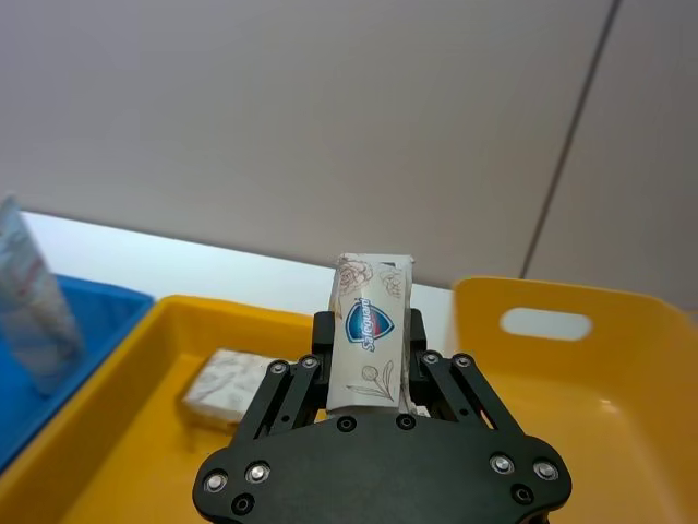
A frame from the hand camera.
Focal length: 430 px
Which one's nearer, the surface at (572, 137) or the surface at (435, 255)?
Answer: The surface at (572, 137) is closest.
If you measured from the camera, would the surface at (194, 471) or the surface at (444, 50) be closer?
Answer: The surface at (194, 471), I think.
how far away is the surface at (112, 318) from the camera in this shot
Answer: The camera is 39.7 cm from the surface at (112, 318).
